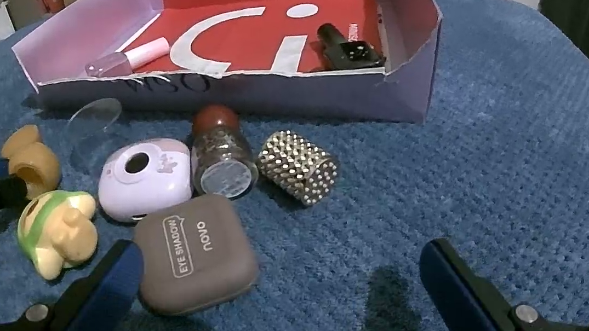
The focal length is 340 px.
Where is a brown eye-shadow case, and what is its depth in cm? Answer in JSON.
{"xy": [197, 253], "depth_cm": 12.2}
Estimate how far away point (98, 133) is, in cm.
16.7
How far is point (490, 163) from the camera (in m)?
0.159
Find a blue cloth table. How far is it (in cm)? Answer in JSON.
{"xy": [525, 176], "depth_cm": 14.9}
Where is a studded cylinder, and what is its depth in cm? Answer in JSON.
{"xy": [299, 169], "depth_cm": 14.5}
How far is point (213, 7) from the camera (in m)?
0.364
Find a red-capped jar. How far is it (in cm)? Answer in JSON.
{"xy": [222, 152], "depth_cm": 15.3}
